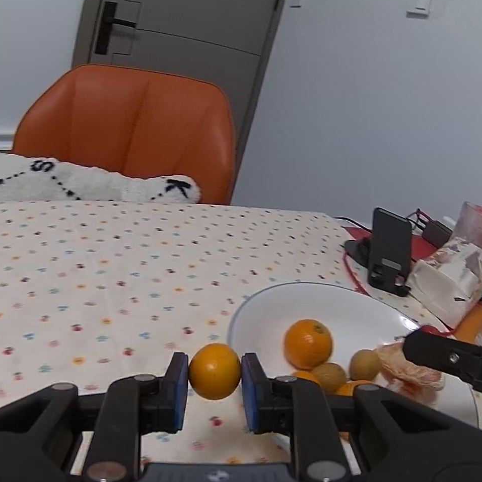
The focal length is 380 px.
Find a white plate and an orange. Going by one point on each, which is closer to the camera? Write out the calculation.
White plate: at (359, 322), depth ≈ 32.7 cm
Orange: at (308, 342), depth ≈ 27.0 cm
Compare the depths: 27.0 < 32.7
Closer to the camera: orange
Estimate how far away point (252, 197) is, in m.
1.802
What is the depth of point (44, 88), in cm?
133.8
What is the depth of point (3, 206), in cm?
40.7
